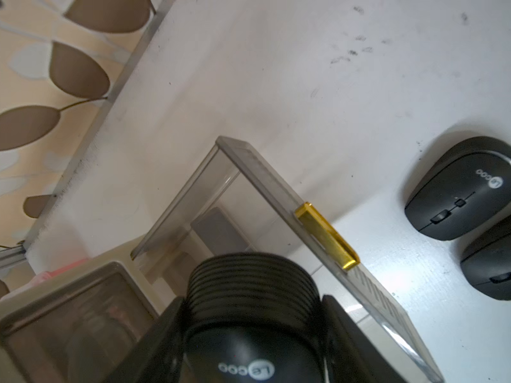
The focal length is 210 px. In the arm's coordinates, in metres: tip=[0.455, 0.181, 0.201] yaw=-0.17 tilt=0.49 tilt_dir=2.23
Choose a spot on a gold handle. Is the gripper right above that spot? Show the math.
Gold handle: at (339, 249)
Spot straight below the gripper: (250, 311)
Error right in the picture ≈ 0.037 m
Error up in the picture ≈ 0.010 m
Picture right, in the arm's axes = (cos(yaw), sin(yaw)) = (cos(-0.17), sin(-0.17)) = (0.986, -0.169)
Picture up, in the arm's axes = (-sin(yaw), cos(yaw)) = (0.169, 0.986)
Move = error right · picture right + error up · picture up = 0.037 · (0.986, -0.169) + 0.010 · (0.169, 0.986) = (0.038, 0.004) m
Target = tip + move = (0.455, 0.181) + (0.038, 0.004) = (0.493, 0.185) m
Length of the move = √(0.038² + 0.004²) = 0.038 m
Lined up (within 0.02 m)? 0.038 ≥ 0.02, so no
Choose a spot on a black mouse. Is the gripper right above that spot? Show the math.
Black mouse: at (470, 184)
Spot straight below the gripper: (250, 311)
Error right in the picture ≈ 0.142 m
Error up in the picture ≈ 0.042 m
Picture right, in the arm's axes = (cos(yaw), sin(yaw)) = (cos(-0.17), sin(-0.17)) = (0.986, -0.169)
Picture up, in the arm's axes = (-sin(yaw), cos(yaw)) = (0.169, 0.986)
Move = error right · picture right + error up · picture up = 0.142 · (0.986, -0.169) + 0.042 · (0.169, 0.986) = (0.147, 0.017) m
Target = tip + move = (0.455, 0.181) + (0.147, 0.017) = (0.602, 0.198) m
Length of the move = √(0.147² + 0.017²) = 0.148 m
Lined up (within 0.02 m)? 0.148 ≥ 0.02, so no
